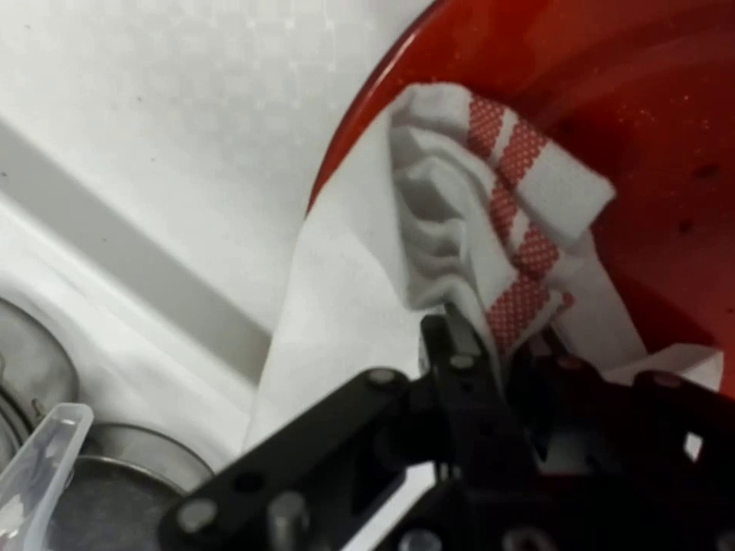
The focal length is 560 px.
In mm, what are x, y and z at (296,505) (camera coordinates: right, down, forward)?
(-11, 36, 89)

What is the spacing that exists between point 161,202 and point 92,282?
3.7cm

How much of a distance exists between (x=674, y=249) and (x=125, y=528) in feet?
0.824

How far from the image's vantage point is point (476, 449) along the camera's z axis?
0.094 metres

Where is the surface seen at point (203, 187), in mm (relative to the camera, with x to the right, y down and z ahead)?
(-58, -31, 200)

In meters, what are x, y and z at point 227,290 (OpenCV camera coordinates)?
(-0.055, 0.006, 0.223)

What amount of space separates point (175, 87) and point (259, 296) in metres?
0.082

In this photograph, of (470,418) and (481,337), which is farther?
(481,337)

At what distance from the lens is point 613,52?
0.156 m

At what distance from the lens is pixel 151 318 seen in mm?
202

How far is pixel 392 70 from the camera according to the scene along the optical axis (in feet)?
0.508

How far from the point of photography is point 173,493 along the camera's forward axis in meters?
0.258

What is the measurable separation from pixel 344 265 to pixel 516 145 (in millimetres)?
57

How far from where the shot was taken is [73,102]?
0.624ft

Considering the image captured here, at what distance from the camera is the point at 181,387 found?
25.8 cm

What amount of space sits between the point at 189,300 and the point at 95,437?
0.346 ft

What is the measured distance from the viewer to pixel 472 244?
0.477 feet

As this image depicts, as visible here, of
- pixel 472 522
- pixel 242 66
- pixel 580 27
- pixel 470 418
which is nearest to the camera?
pixel 472 522

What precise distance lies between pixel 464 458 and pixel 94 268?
15.4cm

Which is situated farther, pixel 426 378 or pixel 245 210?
pixel 245 210

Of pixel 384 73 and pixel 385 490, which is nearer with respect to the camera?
pixel 385 490

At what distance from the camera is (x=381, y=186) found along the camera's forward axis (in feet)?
0.479

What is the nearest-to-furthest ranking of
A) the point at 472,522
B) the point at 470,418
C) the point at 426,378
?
1. the point at 472,522
2. the point at 470,418
3. the point at 426,378
